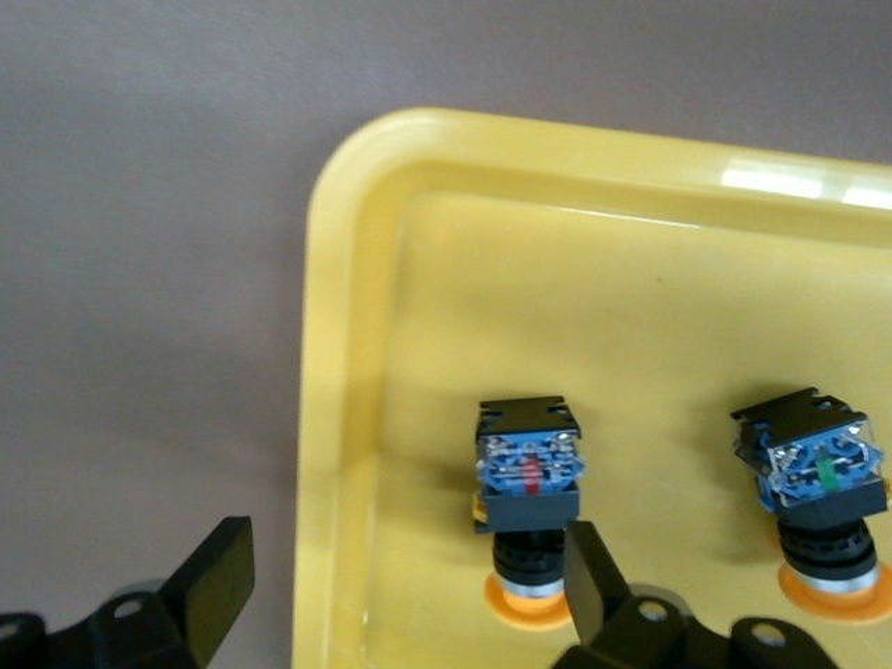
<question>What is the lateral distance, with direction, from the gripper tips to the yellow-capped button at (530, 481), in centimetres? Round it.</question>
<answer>right 4</answer>
